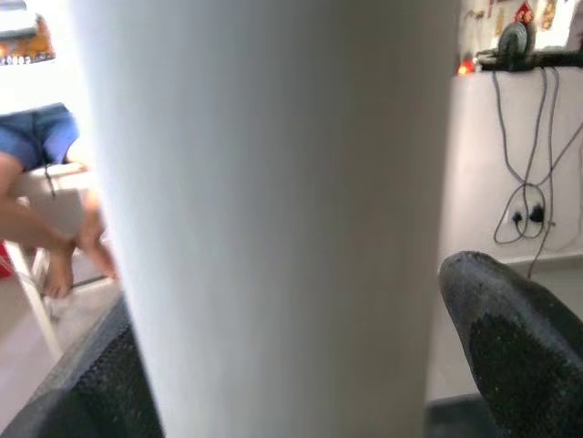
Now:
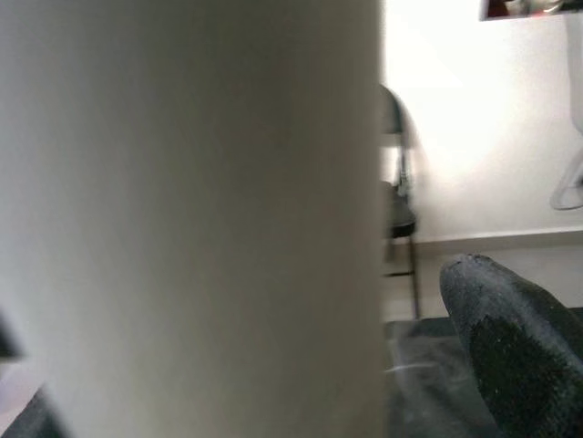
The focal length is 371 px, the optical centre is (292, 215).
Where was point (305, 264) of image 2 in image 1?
out of view
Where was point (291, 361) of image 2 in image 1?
out of view
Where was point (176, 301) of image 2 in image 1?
out of view
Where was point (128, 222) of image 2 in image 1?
out of view
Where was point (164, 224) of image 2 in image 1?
out of view
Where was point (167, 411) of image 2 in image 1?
out of view
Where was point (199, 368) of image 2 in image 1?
out of view
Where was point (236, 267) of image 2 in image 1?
out of view
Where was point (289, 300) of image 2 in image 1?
out of view
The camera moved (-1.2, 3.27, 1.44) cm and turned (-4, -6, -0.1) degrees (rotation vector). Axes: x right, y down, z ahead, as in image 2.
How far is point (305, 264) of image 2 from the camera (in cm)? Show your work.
In image 1: out of view, so can't triangulate
Estimated depth ≈ 5.3 cm
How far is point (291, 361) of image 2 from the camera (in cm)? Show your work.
In image 1: out of view, so can't triangulate
Estimated depth ≈ 5.5 cm
